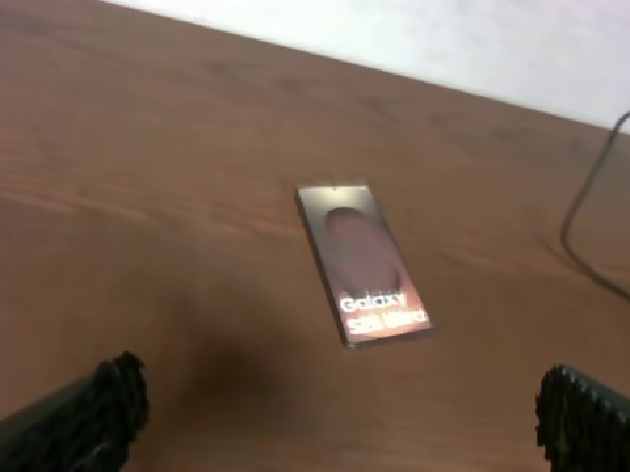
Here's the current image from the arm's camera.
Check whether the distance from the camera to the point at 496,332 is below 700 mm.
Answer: Yes
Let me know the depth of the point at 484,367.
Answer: 332 mm
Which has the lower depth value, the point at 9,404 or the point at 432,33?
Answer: The point at 9,404
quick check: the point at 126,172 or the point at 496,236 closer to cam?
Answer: The point at 126,172
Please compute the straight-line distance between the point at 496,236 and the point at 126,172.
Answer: 361 mm
